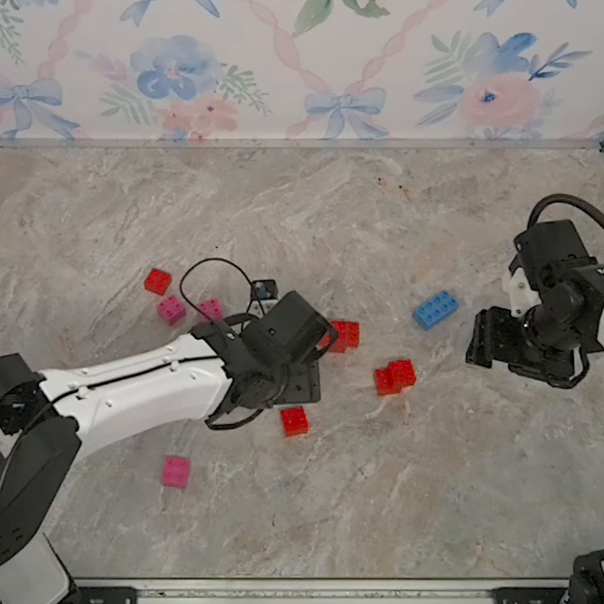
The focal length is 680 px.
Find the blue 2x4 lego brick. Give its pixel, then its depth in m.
(435, 310), 0.993 m
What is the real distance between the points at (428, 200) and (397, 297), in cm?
21.1
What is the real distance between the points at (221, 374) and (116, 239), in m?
0.550
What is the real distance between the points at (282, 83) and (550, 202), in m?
0.547
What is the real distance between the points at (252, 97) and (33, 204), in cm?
42.0
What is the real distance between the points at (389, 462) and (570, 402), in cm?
27.1
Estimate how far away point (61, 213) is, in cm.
113.3
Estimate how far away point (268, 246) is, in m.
1.090
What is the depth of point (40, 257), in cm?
107.4
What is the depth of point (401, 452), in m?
0.884
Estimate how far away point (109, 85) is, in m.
1.169
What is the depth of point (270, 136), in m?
1.260
